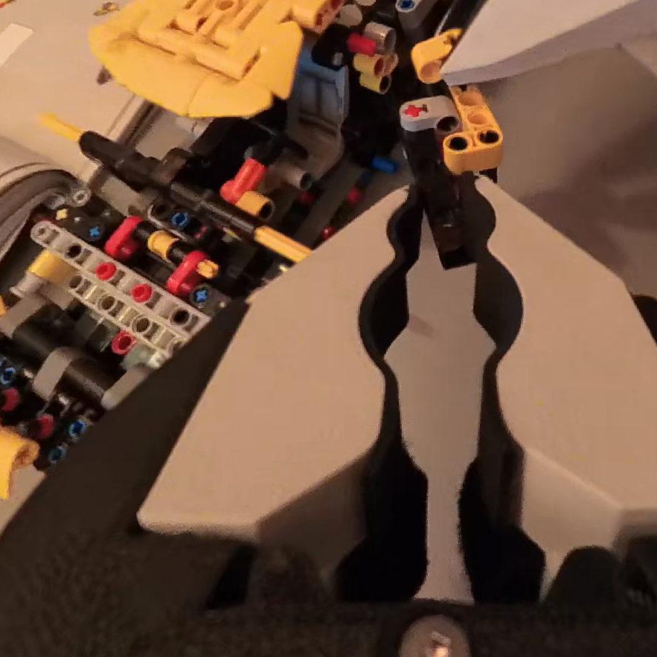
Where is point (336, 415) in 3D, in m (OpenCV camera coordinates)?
(0.002, 0.010, 0.079)

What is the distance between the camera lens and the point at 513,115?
202mm

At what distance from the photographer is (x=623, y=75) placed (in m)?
0.191

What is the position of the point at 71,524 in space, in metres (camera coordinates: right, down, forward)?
(-0.025, 0.019, 0.074)

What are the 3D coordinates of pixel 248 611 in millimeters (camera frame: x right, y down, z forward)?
(-6, 24, 59)

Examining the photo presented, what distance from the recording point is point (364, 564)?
0.578ft

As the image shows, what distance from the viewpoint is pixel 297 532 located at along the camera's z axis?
7.1 cm

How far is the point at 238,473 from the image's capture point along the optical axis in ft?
0.246

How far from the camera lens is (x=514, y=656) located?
0.171 feet

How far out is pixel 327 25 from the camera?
6.52 inches

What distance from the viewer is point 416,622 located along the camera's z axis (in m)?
0.056

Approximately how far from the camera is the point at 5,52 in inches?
11.26
